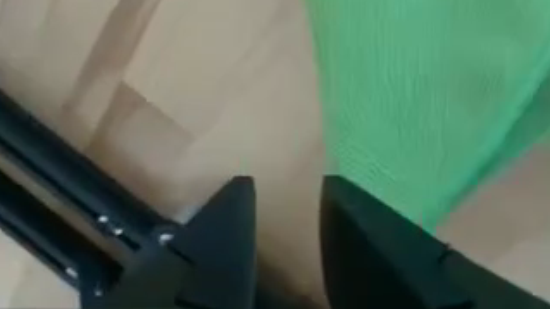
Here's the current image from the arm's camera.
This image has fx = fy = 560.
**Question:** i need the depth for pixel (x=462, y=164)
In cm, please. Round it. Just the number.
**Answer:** 22

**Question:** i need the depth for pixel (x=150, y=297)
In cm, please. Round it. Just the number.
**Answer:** 6

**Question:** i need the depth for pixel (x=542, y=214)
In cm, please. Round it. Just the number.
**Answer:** 24

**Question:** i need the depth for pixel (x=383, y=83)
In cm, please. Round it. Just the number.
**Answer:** 22

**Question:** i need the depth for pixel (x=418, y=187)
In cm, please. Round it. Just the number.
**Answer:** 23

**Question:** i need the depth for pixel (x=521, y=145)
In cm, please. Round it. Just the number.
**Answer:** 22

